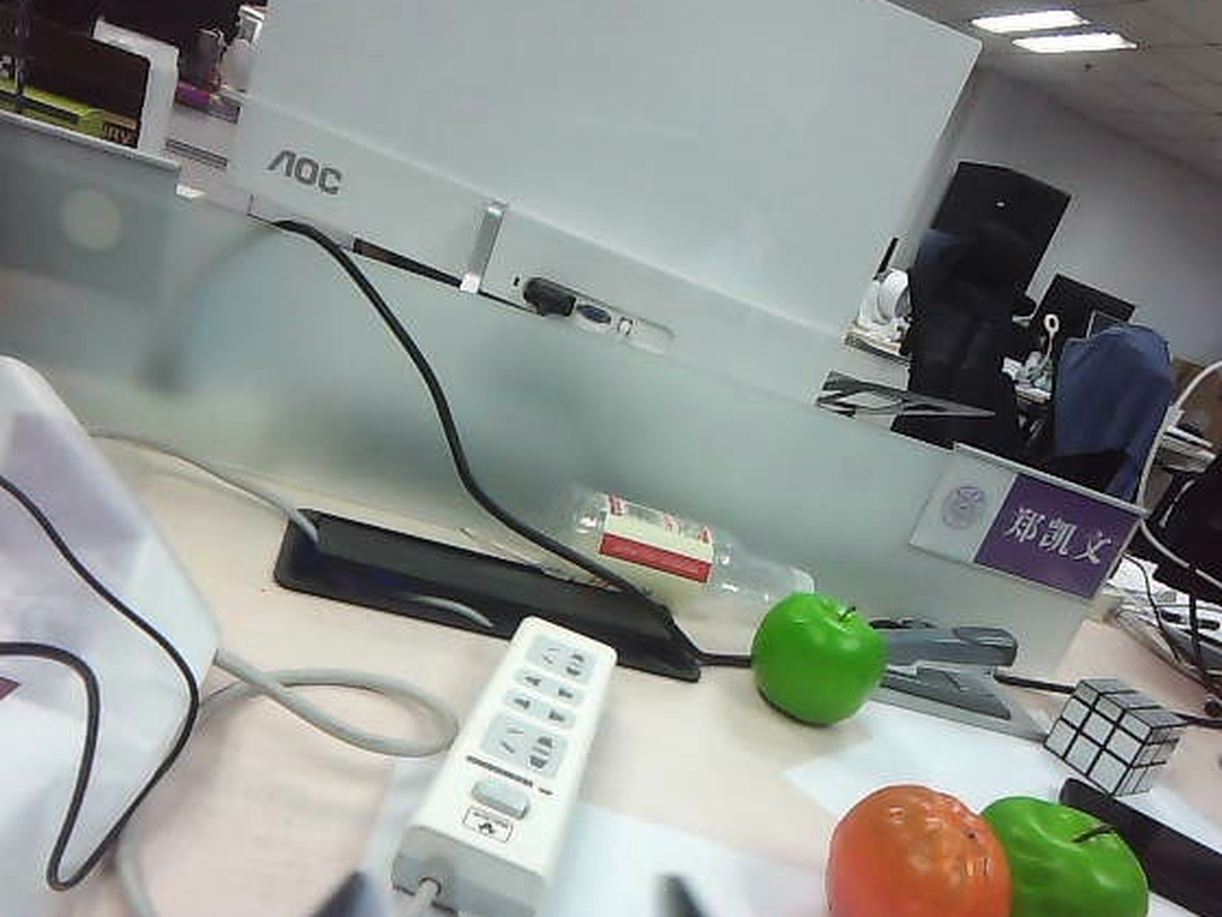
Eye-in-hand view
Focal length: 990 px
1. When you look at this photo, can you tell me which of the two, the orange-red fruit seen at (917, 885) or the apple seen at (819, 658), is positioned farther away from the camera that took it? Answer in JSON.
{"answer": "apple"}
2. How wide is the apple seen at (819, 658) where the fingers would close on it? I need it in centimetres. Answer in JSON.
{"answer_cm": 8}
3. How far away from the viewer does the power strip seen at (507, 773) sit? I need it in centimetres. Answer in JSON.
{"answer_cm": 40}
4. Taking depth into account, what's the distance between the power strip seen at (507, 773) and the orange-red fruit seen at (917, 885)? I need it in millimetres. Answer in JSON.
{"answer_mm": 169}
